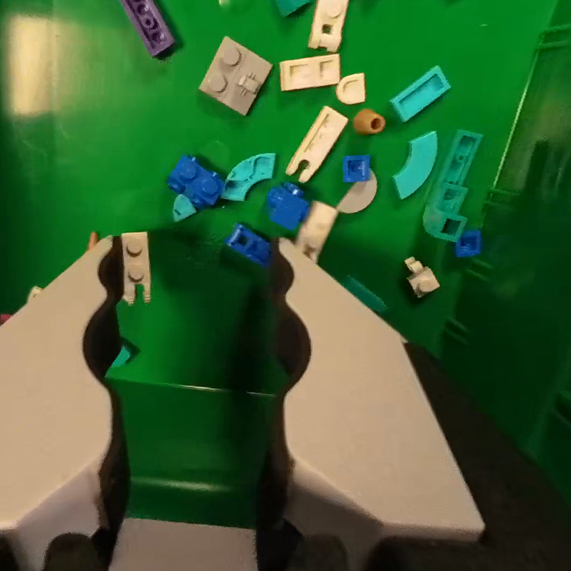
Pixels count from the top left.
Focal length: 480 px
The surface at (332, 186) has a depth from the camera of 161 mm.
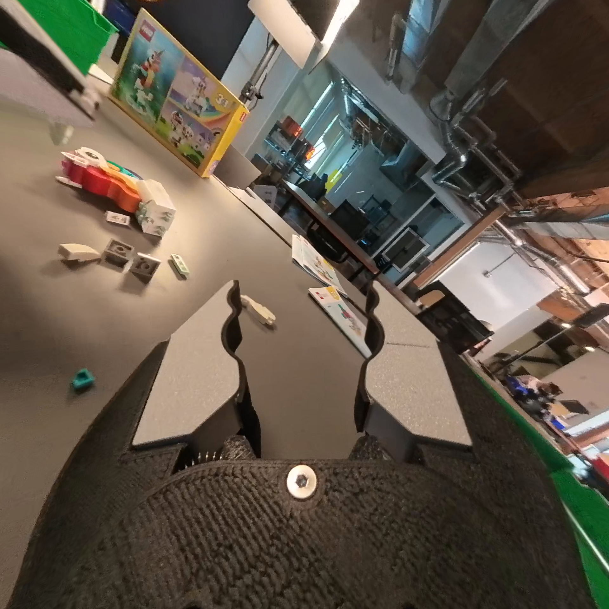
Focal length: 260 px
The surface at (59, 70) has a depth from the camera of 111 mm.
